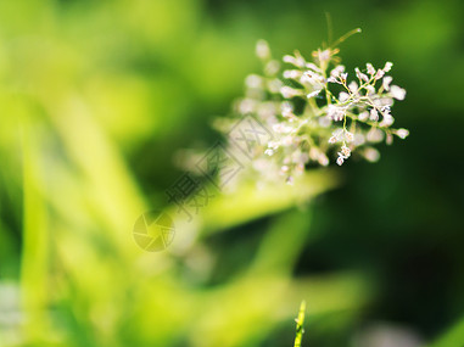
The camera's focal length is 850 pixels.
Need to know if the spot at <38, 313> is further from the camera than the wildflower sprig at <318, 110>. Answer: yep
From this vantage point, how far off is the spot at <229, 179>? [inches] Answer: 10.3 in
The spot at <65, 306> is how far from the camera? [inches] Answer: 10.6 in
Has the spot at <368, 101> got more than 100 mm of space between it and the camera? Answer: yep
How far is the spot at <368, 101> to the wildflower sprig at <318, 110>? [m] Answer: 0.020 m
